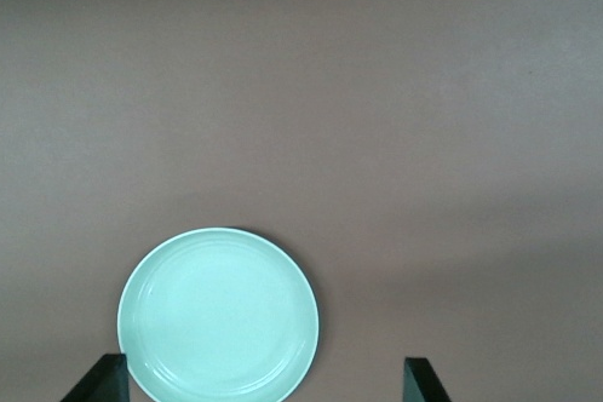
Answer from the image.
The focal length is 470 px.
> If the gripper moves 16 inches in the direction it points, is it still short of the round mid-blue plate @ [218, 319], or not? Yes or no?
no
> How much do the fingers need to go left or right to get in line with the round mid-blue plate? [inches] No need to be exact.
3 left
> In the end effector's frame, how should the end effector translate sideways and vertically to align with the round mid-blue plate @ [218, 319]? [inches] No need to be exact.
3 left, 4 down
